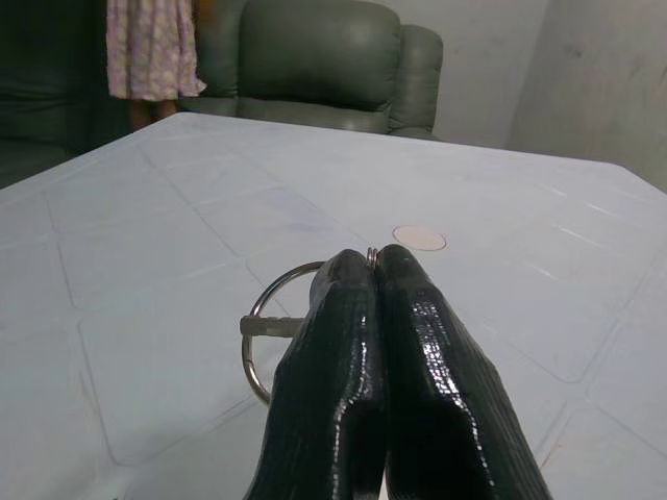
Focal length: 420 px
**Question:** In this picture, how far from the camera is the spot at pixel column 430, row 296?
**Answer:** Approximately 0.073 meters.

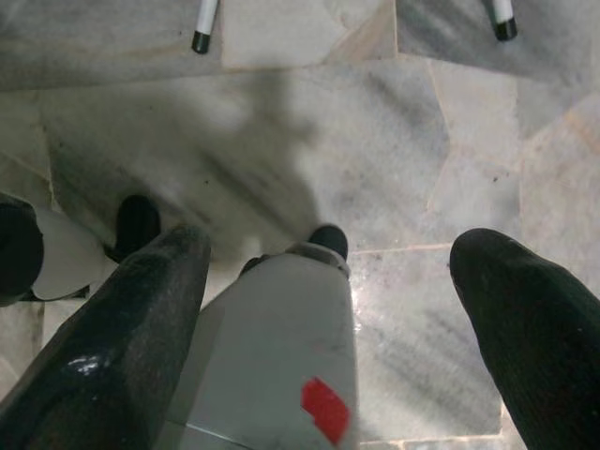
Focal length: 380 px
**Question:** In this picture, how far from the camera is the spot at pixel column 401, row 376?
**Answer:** Approximately 0.621 meters.

